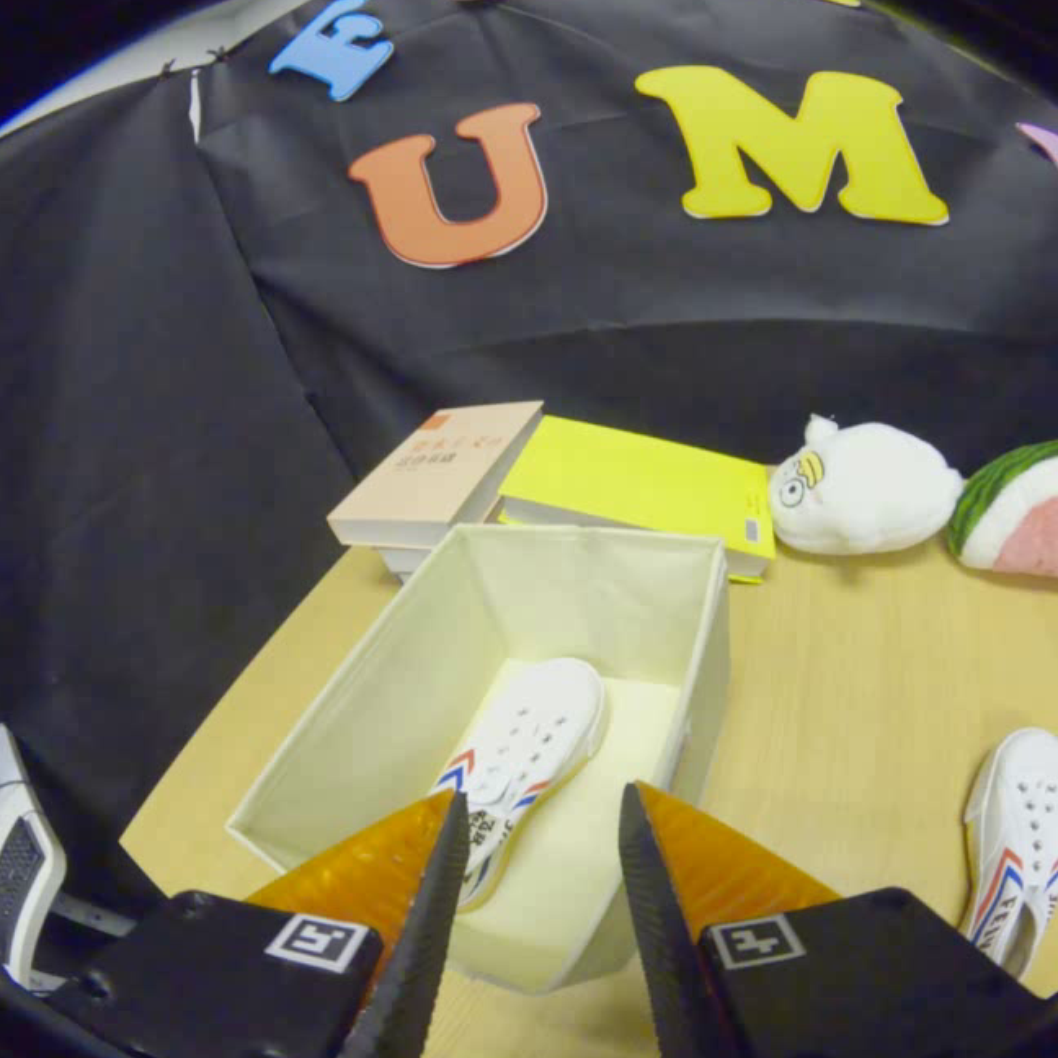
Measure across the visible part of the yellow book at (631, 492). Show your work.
Physical size ~ 26.2 cm
Edges: (512, 463), (771, 526)
Size in the image = sqrt((771 - 512)**2 + (526 - 463)**2) = 267 px
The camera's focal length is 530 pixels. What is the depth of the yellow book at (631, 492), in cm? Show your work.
Depth = focal length * physical size / size in the image = 530 * 26.2 / 267 = 52.0 cm
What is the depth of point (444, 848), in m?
0.109
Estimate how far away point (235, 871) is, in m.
0.306
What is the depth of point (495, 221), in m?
0.575
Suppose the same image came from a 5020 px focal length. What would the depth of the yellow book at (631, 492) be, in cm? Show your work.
Depth = focal length * physical size / size in the image = 5020 * 26.2 / 267 = 492.6 cm
